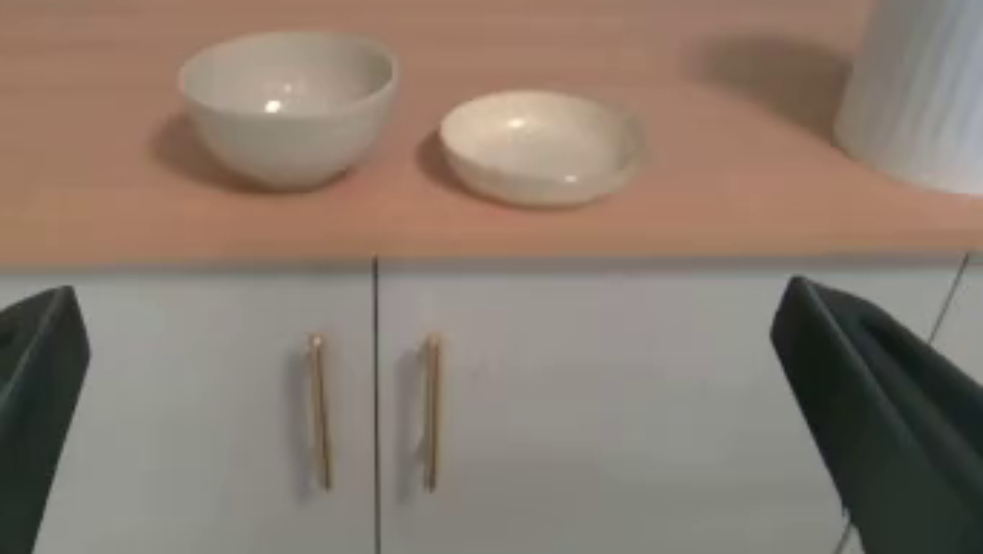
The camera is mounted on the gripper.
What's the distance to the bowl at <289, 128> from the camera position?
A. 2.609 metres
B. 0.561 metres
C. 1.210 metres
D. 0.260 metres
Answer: B.
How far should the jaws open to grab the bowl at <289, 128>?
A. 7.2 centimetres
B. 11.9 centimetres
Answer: B.
